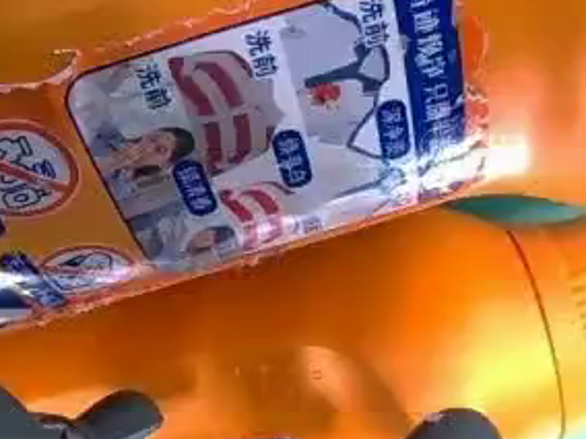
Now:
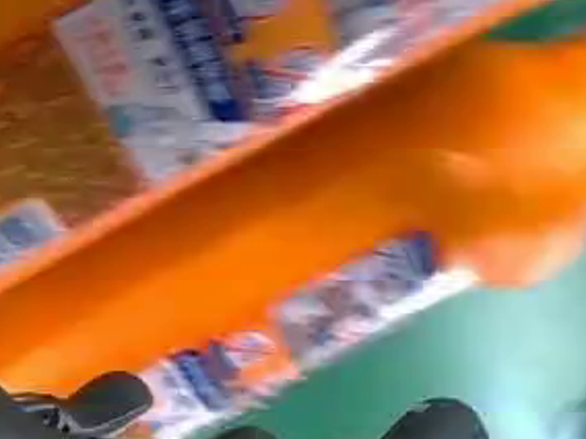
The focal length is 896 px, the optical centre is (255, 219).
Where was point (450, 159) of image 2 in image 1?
[342, 353]
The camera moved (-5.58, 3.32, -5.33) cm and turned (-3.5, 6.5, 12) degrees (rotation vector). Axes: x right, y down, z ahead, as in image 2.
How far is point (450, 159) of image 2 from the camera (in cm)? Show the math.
In image 1: (342, 353)
Lens distortion: small
Corrected for the turn = (342, 353) rotated by (3.5, -6.5, -12) degrees = (260, 287)
Disparity in x = 260 - 450 = -190 px
Pixels from centre = 260 - 255 = 5 px
Depth = (focal length · move right - pixels from centre · move ahead) / disparity = (896 · (-5.58) - 5 · (-5.33)) / (-190) = (-4999.68 - (-26.65)) / (-190) = -4973.03 / (-190) = 26.2 cm
